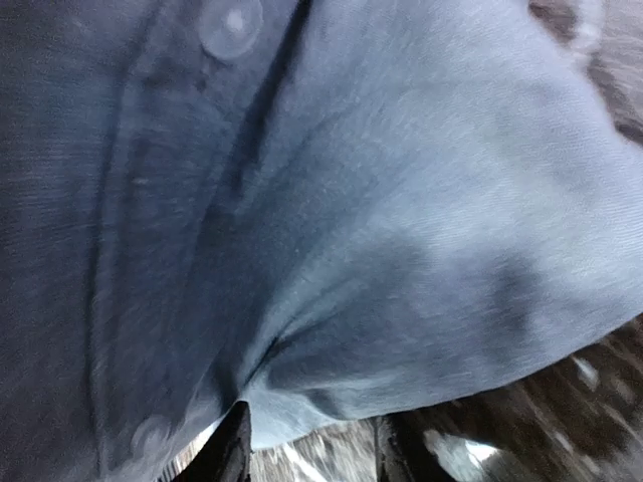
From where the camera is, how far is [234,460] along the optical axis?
2.81 inches

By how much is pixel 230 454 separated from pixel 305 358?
35mm

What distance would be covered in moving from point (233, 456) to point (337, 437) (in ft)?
0.168

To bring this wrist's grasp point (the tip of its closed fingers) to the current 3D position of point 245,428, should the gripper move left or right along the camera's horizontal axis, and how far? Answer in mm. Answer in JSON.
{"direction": "left", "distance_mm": 19}

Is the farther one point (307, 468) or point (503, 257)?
point (307, 468)

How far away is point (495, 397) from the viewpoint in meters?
0.069

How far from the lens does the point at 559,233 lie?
0.199 ft

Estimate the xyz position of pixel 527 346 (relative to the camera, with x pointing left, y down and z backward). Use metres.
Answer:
(-0.048, 0.023, -0.064)

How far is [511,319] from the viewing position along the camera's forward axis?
0.220 ft

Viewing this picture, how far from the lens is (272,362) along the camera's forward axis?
100 mm

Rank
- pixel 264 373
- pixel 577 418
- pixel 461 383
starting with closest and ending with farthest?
pixel 577 418, pixel 461 383, pixel 264 373

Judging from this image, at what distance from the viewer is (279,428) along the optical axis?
0.114 m

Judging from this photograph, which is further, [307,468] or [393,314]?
[307,468]

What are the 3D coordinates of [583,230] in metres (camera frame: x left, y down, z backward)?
(-0.057, -0.002, -0.057)

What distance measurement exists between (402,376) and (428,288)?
0.083ft

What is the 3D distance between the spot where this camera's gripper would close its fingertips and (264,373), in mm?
20

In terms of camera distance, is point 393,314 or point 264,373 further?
point 264,373

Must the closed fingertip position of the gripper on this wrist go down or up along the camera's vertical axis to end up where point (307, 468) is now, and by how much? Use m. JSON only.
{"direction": "down", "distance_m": 0.041}

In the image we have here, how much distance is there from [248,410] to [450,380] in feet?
0.189

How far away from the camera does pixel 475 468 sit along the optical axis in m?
0.067

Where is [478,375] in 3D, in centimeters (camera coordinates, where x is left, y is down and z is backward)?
(-4.0, 3.2, -7.2)

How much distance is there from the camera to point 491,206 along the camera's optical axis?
2.69 inches

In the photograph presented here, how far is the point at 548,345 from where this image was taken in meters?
0.060

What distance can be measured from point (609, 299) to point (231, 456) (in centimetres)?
9.0

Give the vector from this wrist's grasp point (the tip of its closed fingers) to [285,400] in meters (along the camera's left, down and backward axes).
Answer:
(0.009, -0.001, -0.010)

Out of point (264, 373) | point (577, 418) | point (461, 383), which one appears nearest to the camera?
point (577, 418)
